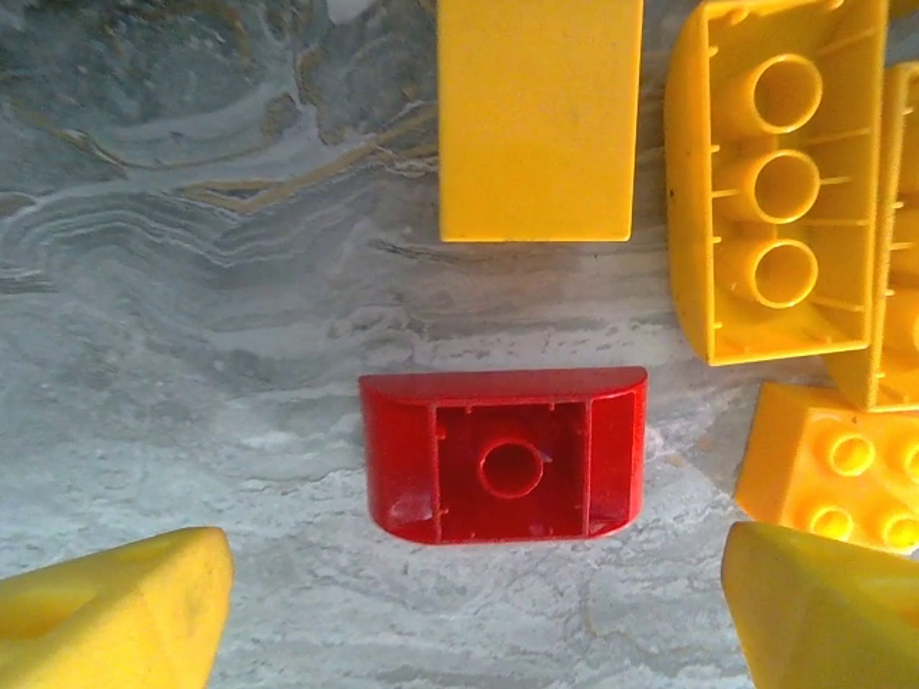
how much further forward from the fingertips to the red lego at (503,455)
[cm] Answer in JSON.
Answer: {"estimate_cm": 2.8}
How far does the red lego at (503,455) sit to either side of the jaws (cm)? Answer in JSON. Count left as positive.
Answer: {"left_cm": -0.6}
